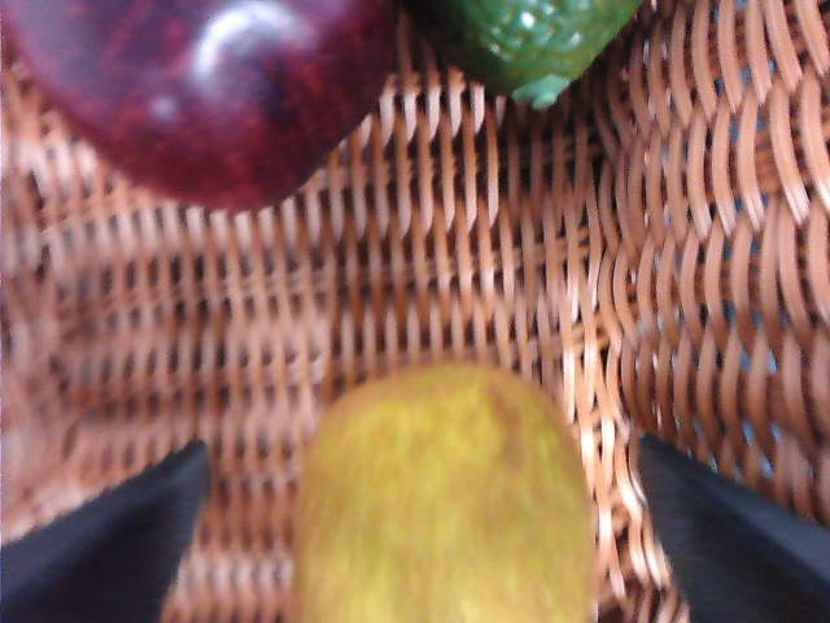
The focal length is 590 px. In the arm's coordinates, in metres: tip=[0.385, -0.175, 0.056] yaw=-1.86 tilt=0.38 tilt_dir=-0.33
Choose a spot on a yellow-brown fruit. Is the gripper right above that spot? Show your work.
Yellow-brown fruit: pixel (441, 499)
Spot straight below the gripper: (429, 453)
Offset right in the picture ≈ 0.002 m
Offset up in the picture ≈ -0.002 m
Picture right, in the arm's axes = (cos(yaw), sin(yaw)) = (cos(-1.86), sin(-1.86)) = (-0.285, -0.958)
Picture up, in the arm's axes = (-sin(yaw), cos(yaw)) = (0.958, -0.285)
Move = offset right · picture right + offset up · picture up = 0.002 · (-0.285, -0.958) + (-0.002) · (0.958, -0.285) = (-0.002, -0.001) m
Goal = tip + move = (0.385, -0.175) + (-0.002, -0.001) = (0.383, -0.176) m
Length of the move = √((-0.002)² + (-0.001)²) = 0.002 m
Lined up (within 0.02 m)? 0.002 < 0.02, so yes
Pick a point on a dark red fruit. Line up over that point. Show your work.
Dark red fruit: pixel (196, 92)
Spot straight below the gripper: (429, 453)
Offset right in the picture ≈ -0.034 m
Offset up in the picture ≈ 0.061 m
Picture right, in the arm's axes = (cos(yaw), sin(yaw)) = (cos(-1.86), sin(-1.86)) = (-0.285, -0.958)
Picture up, in the arm's axes = (-sin(yaw), cos(yaw)) = (0.958, -0.285)
Move = offset right · picture right + offset up · picture up = -0.034 · (-0.285, -0.958) + 0.061 · (0.958, -0.285) = (0.068, 0.015) m
Goal = tip + move = (0.385, -0.175) + (0.068, 0.015) = (0.453, -0.160) m
Length of the move = √(0.068² + 0.015²) = 0.070 m
Already lined up (within 0.02 m)? 0.070 ≥ 0.02, so no
